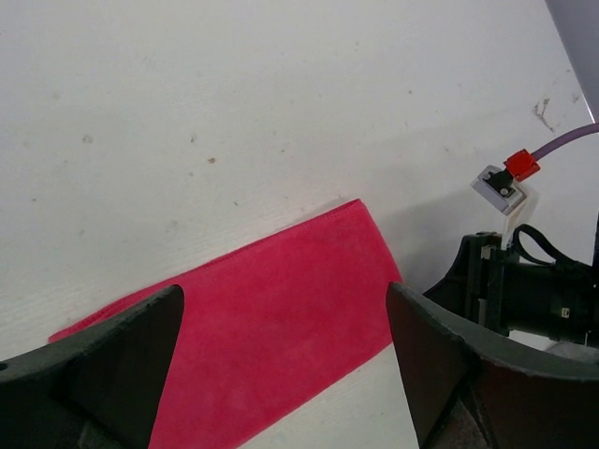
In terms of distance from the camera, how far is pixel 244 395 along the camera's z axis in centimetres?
31.3

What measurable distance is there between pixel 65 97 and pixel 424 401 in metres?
0.37

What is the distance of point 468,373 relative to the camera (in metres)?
0.08

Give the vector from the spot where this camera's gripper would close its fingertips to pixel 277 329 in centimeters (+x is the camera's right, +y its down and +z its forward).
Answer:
(-1.7, 6.8, 18.3)

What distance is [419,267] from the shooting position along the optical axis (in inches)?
15.64

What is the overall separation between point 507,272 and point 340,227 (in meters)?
0.15

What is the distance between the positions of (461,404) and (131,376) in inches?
3.36

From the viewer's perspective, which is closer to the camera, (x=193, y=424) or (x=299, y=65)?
(x=193, y=424)

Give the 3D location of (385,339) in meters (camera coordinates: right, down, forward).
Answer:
(0.079, 0.110, 0.360)

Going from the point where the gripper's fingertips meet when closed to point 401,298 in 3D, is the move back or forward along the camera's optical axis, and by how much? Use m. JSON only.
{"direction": "back", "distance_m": 0.022}

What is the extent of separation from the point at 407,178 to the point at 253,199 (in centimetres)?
17.7

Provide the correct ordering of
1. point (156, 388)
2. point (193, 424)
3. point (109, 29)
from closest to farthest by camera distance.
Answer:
point (156, 388), point (193, 424), point (109, 29)

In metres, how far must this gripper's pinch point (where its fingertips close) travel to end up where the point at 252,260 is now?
0.20

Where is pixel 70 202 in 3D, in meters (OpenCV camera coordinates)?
(-0.200, -0.021, 0.307)

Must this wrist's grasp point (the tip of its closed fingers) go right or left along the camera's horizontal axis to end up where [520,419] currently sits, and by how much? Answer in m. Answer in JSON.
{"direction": "right", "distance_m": 0.044}

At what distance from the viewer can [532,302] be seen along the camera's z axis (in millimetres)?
277

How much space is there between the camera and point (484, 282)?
0.30m

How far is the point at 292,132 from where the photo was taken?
0.38 meters

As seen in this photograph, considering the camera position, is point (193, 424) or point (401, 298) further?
point (193, 424)

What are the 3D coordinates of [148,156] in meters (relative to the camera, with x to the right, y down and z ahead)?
(-0.144, -0.065, 0.332)

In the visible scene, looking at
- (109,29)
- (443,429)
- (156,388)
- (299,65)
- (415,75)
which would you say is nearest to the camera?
(443,429)

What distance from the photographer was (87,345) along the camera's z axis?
8.5cm

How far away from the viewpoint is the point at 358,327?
13.81 inches

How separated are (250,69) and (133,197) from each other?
6.87 inches

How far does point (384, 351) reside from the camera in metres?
0.37

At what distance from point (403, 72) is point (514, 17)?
217 millimetres
